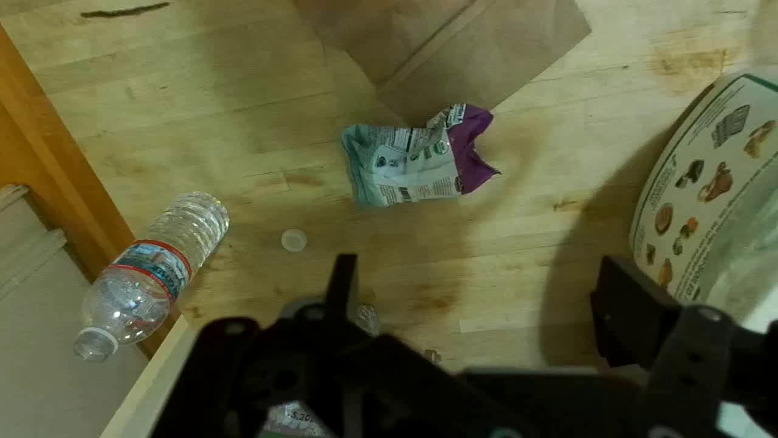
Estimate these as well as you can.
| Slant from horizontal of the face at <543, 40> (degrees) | 1 |
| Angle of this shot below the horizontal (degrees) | 57 |
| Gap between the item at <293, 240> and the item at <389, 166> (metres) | 0.104 |
